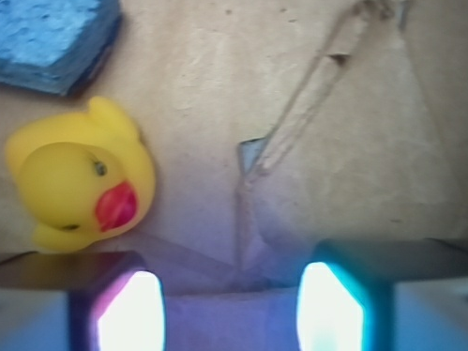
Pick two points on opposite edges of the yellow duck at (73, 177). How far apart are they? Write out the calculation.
Real size ≈ 2.8 cm
Opposite edges: (22, 197), (145, 151)
Size in the image = sqrt((145 - 22)^2 + (197 - 151)^2) = 131 px
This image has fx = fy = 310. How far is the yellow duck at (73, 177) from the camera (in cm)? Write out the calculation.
Distance = focal length * real size / size in the image = 310 * 2.8 / 131 = 6.6 cm
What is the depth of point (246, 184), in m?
0.08
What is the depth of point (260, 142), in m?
0.08
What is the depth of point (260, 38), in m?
0.07
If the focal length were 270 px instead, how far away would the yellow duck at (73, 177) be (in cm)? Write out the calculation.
Distance = focal length * real size / size in the image = 270 * 2.8 / 131 = 5.8 cm
